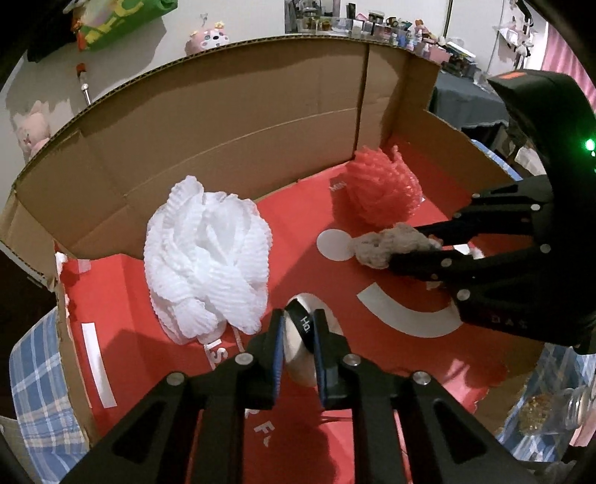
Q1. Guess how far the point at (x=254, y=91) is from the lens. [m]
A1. 0.12 m

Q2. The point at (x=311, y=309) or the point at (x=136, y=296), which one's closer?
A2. The point at (x=311, y=309)

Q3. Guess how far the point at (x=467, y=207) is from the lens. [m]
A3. 0.13 m

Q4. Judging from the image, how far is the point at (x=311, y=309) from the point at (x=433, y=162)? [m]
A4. 0.21 m

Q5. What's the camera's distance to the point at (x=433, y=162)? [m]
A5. 0.20 m

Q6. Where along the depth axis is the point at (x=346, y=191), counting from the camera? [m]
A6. 0.19 m

